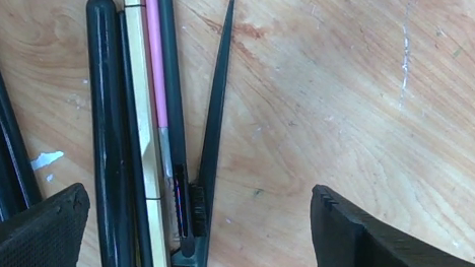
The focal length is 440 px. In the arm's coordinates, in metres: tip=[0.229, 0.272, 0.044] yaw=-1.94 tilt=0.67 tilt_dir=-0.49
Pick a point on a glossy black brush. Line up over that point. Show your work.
Glossy black brush: pixel (115, 198)
Where the gripper would land: (195, 171)
Offset right in the image ≈ -0.032 m
Offset up in the image ≈ -0.009 m
Image right, in the arm's axes = (cos(yaw), sin(yaw)) = (cos(-1.94), sin(-1.94)) = (-0.361, -0.933)
Image up, in the arm's axes = (-sin(yaw), cos(yaw)) = (0.933, -0.361)
Move = offset right × image right + offset up × image up = -0.032 × (-0.361, -0.933) + (-0.009) × (0.933, -0.361) = (0.003, 0.033) m
Target = tip + move = (0.229, 0.272) + (0.003, 0.033) = (0.232, 0.305) m
Length of the move = √(0.003² + 0.033²) = 0.033 m
Lined up already (within 0.02 m)? 0.033 ≥ 0.02, so no
